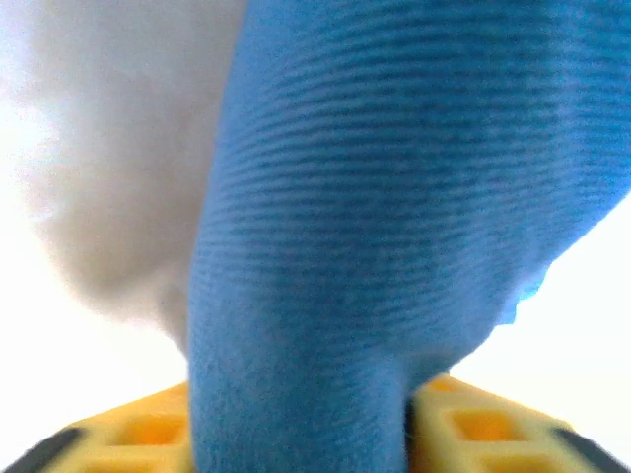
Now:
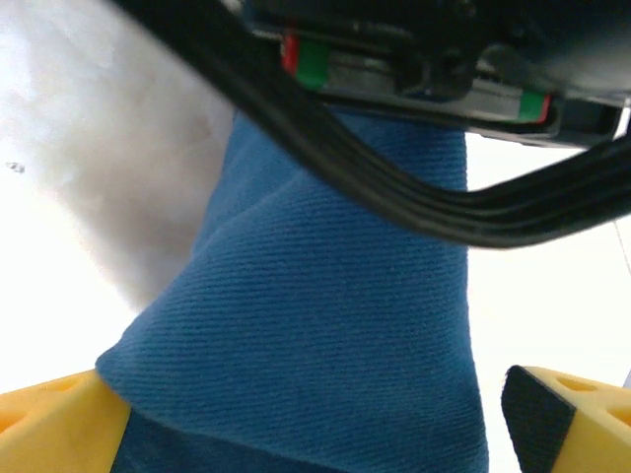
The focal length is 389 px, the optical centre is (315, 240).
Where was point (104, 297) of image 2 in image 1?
[60, 380]
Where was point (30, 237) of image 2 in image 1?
out of view
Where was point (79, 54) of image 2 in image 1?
[121, 30]
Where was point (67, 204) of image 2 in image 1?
[40, 249]
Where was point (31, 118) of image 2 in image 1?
[15, 111]
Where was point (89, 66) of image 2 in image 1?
[131, 52]
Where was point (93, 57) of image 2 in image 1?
[141, 40]
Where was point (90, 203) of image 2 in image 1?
[76, 252]
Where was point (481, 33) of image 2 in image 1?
moved
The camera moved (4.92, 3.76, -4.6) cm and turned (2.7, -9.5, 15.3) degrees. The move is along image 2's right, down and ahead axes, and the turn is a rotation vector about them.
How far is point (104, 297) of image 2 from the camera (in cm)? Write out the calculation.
Same point in image 1: (60, 380)
Lens distortion: small
Without the rotation = (60, 380) rotated by (-2.7, 9.5, -15.3) degrees = (183, 440)
Parallax in y = 440 - 297 = 143 px
Pixels from centre = 440 - 240 = 200 px
Depth = (focal length * move down - pixels from centre * move ahead) / parallax = (389 * 3.76 - 200 * (-4.6)) / 143 = (1462.64 - (-920)) / 143 = 2382.64 / 143 = 16.7 cm
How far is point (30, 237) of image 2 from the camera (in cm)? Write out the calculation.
Same point in image 1: out of view, so can't triangulate
Estimated depth ≈ 14.7 cm
